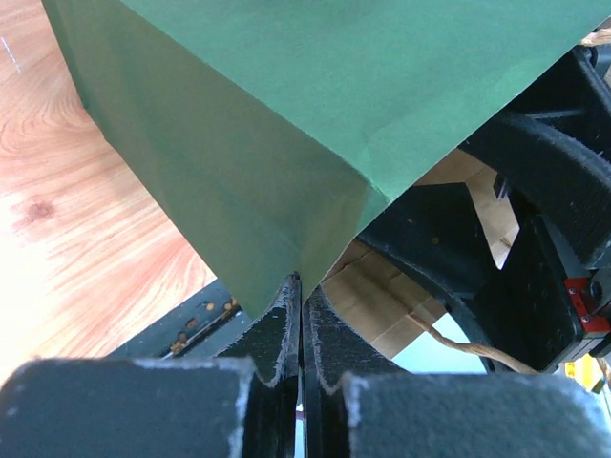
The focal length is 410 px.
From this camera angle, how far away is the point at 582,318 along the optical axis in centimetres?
12.8

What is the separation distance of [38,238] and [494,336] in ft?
0.957

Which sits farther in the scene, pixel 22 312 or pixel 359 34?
pixel 22 312

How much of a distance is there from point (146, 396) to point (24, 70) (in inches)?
12.79

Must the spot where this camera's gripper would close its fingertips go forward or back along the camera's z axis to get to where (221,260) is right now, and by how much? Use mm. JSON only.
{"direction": "forward", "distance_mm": 33}

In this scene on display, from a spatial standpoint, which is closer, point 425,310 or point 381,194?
point 381,194

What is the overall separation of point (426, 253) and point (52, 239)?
0.256 m

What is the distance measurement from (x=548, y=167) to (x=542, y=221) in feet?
0.184

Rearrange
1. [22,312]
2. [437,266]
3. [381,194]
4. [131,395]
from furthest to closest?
1. [22,312]
2. [437,266]
3. [381,194]
4. [131,395]

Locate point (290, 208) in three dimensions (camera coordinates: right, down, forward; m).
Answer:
(-0.004, -0.006, 0.120)

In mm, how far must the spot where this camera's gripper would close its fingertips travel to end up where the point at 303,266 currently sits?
22

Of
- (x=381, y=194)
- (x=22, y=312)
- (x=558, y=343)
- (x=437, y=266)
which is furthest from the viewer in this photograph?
(x=22, y=312)

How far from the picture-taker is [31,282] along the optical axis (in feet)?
0.935

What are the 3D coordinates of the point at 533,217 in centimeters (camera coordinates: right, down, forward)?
(8.3, -0.4, 14.9)

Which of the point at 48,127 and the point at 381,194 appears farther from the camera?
the point at 48,127

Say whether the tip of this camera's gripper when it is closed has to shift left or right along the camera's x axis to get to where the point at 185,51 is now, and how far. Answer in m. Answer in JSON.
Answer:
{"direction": "left", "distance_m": 0.035}

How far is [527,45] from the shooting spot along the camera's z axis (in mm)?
104

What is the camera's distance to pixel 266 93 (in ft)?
0.356

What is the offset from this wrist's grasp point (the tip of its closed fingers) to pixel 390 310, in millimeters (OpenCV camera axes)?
(43, 21, 50)

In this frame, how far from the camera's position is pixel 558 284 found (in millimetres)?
135

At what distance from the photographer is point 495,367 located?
0.168m

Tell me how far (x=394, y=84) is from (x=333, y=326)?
2.42 inches

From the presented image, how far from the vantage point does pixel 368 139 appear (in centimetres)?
9.7

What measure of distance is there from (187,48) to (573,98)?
0.109 meters

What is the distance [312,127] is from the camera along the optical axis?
100mm

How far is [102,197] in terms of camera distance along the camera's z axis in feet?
1.004

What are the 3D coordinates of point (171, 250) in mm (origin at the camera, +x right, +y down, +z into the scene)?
(-109, 17, 334)
